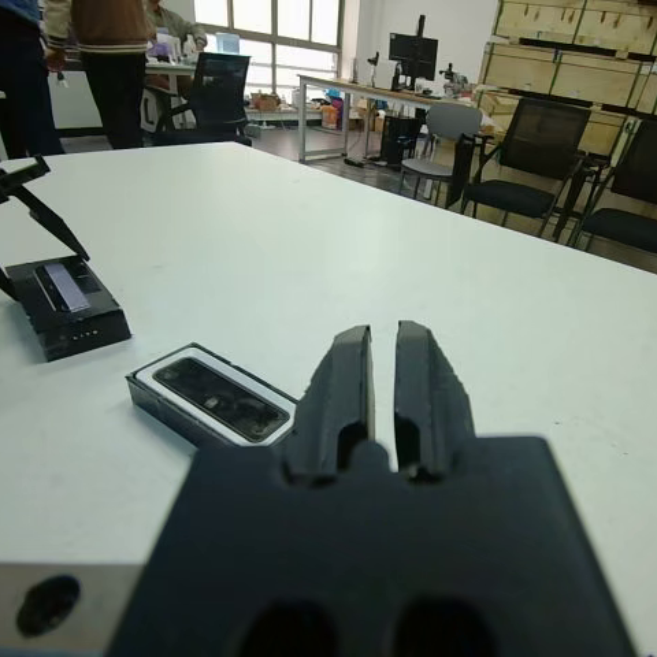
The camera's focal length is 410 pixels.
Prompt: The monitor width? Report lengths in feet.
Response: 1.2 feet wide.

